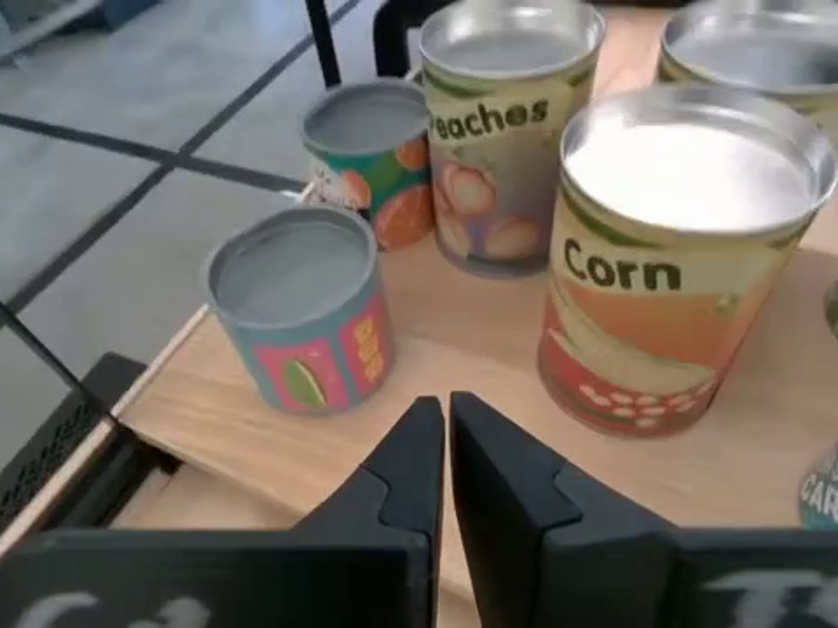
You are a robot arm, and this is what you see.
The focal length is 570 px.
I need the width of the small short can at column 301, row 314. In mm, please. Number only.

56

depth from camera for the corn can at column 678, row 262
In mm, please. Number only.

141

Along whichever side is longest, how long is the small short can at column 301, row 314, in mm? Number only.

82

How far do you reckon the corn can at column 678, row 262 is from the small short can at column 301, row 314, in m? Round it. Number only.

0.12

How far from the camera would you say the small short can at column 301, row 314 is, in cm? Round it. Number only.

20

